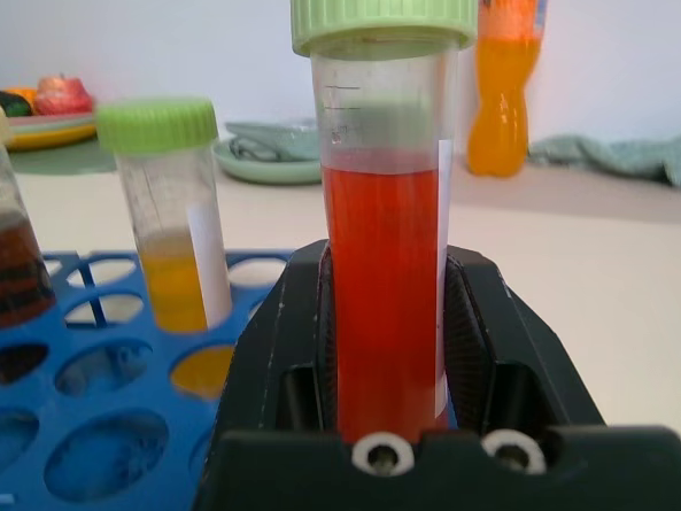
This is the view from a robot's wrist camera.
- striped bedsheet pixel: No striped bedsheet visible
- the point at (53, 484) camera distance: 102 mm
